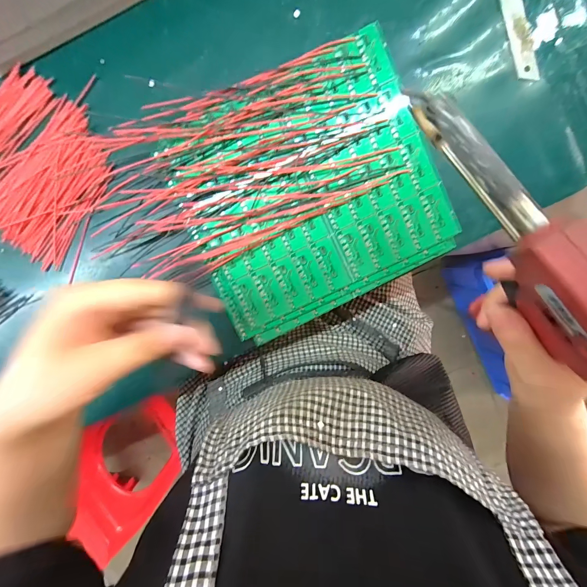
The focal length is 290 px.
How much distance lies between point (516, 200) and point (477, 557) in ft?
0.637

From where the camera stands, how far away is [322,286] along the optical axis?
272 mm

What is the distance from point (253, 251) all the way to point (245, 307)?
5.2 centimetres

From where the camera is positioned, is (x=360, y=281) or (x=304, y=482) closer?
(x=304, y=482)

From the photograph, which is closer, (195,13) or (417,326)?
(195,13)

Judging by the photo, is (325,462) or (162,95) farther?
(162,95)

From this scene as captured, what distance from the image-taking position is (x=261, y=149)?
25.9 centimetres

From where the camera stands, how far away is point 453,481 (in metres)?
0.193

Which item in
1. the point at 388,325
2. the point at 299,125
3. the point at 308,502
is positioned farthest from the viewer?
the point at 388,325

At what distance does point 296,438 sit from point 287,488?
0.106ft

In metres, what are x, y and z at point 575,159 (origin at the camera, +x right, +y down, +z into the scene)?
(0.267, -0.127, 0.279)

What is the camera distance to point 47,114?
273 mm

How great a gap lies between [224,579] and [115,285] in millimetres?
167

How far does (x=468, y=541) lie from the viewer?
0.172m

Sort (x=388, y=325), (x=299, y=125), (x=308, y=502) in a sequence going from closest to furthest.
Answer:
(x=308, y=502) < (x=299, y=125) < (x=388, y=325)

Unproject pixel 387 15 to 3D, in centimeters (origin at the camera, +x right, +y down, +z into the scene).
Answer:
(8.5, -25.3, 26.8)

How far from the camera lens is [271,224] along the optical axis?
26.7 cm

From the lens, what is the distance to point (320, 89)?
0.830ft

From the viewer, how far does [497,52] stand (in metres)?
0.265

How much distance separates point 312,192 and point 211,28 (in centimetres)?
17.8

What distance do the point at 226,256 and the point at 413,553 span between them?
24.4 centimetres

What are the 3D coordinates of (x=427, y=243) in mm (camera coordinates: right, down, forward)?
(122, -46, 269)

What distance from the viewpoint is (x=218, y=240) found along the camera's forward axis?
26.8 cm
